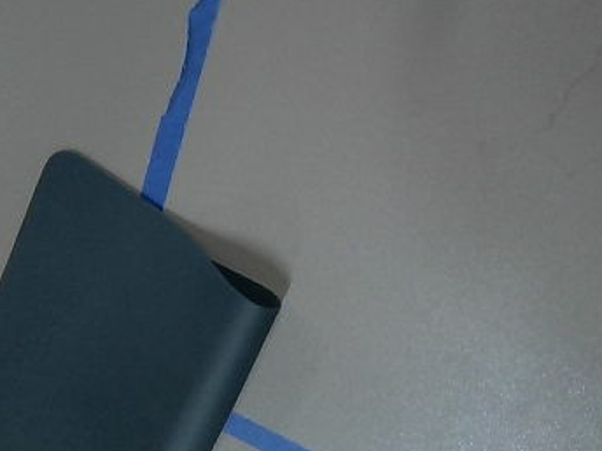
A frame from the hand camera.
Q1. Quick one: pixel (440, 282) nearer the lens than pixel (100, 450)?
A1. yes

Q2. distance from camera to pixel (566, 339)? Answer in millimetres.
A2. 257 mm

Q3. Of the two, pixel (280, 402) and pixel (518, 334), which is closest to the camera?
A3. pixel (518, 334)

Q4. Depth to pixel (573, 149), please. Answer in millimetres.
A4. 240 mm

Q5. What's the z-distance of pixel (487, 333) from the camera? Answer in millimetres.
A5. 266 mm

